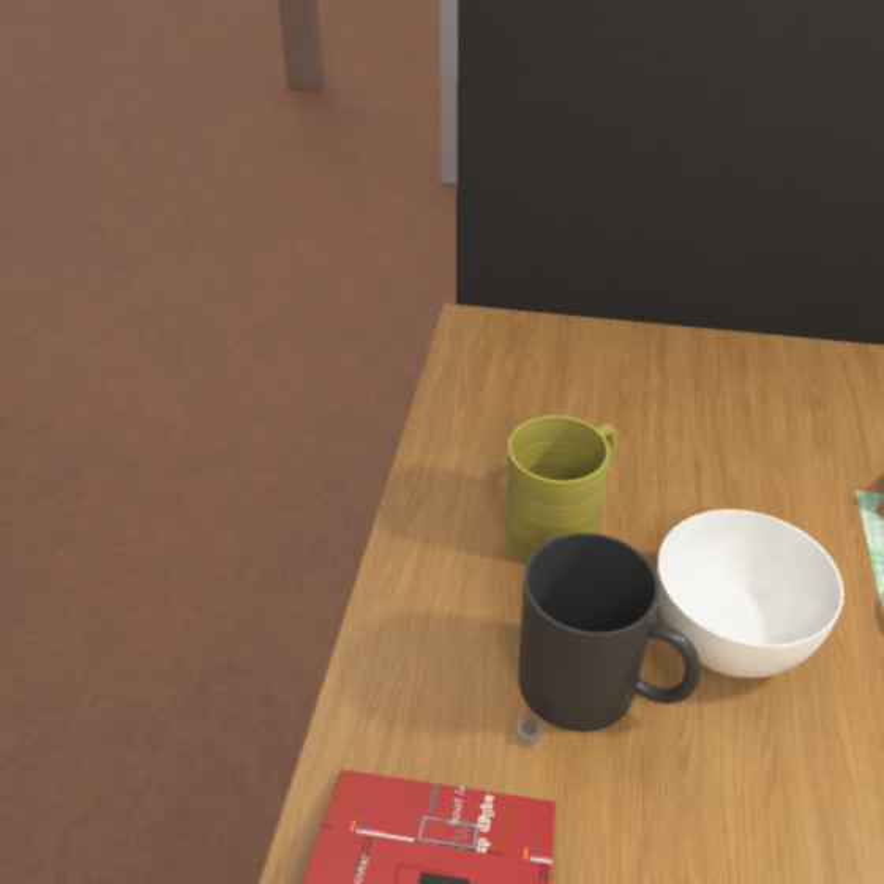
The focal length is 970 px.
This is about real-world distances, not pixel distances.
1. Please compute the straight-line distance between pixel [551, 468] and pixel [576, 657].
21.8 centimeters
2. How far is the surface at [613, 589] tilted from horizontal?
89°
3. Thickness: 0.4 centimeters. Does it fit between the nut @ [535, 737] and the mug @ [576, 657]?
yes
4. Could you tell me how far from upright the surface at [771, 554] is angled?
16°
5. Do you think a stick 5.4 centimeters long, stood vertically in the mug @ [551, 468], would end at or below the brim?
yes
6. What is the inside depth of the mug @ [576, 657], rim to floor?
10.2 centimeters
